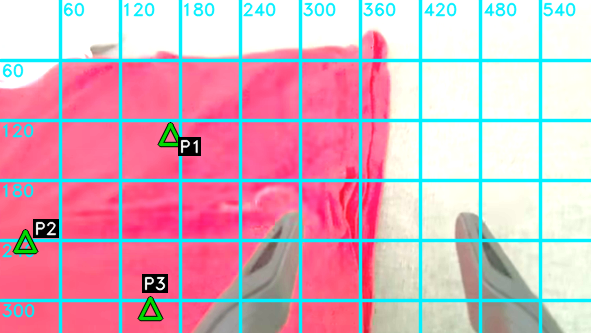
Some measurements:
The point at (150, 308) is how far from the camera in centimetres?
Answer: 20.7
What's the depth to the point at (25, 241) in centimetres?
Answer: 25.7
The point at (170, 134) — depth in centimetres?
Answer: 27.0
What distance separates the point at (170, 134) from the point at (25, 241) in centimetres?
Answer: 10.1
